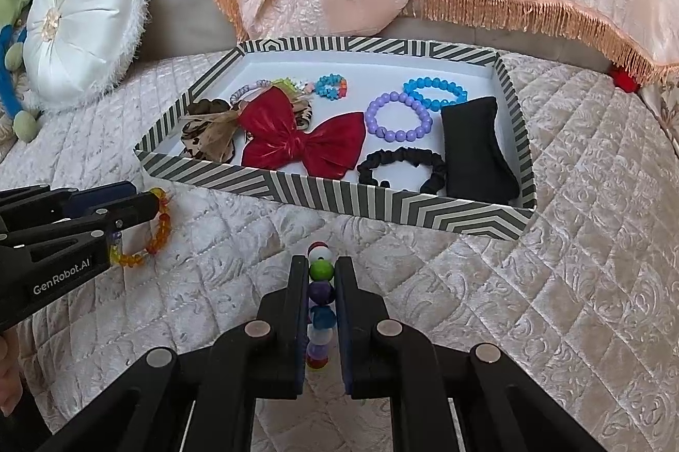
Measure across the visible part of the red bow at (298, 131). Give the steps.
Physical size ≈ 10.7 cm
Edge pixels: (239, 123), (363, 141)
Apparent size = √((363 − 239)² + (141 − 123)²) = 125 px
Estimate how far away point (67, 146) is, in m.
0.386
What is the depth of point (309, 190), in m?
0.215
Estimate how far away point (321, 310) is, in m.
0.111
